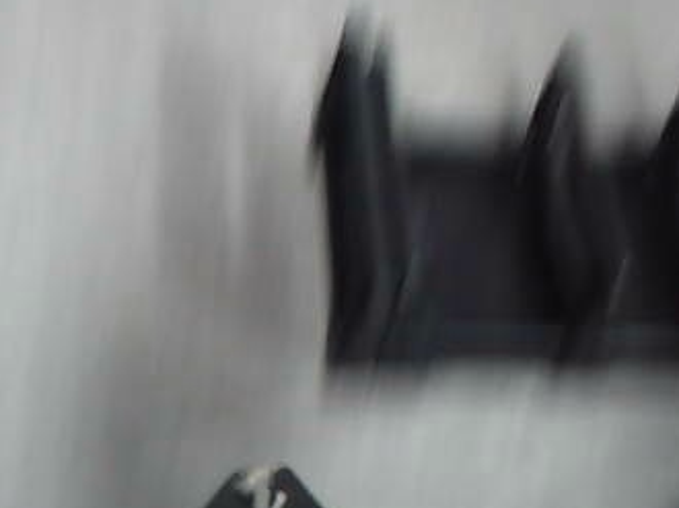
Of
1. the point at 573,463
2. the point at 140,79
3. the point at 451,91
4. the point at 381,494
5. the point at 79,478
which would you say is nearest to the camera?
the point at 79,478

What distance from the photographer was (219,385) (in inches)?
14.81

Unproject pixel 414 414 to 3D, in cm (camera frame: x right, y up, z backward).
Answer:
(3.1, -6.6, -38.8)

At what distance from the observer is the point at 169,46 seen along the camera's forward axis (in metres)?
0.46

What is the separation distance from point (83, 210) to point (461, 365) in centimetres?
17.6

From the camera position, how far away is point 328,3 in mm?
495

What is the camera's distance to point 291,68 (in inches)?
18.38

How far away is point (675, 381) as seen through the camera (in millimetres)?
421

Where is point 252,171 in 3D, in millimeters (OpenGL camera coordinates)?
(-41, 38, -431)

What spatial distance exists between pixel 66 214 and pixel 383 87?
0.487 ft

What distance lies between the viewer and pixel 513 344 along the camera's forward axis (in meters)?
0.39

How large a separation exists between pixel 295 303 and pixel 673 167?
0.603ft

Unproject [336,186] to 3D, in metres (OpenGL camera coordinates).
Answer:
(-0.001, 0.030, -0.412)

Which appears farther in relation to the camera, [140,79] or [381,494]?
[140,79]

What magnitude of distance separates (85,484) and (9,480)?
0.03 m

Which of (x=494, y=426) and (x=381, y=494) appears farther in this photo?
(x=494, y=426)

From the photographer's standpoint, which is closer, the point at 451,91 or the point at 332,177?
the point at 332,177

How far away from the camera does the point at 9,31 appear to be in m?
0.44

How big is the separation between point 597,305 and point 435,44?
191mm

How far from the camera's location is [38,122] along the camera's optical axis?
1.380 feet

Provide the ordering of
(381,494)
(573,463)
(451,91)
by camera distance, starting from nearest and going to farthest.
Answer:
(381,494) → (573,463) → (451,91)

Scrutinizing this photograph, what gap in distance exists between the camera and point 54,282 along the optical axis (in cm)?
38.3

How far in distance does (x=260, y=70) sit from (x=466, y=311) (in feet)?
0.52
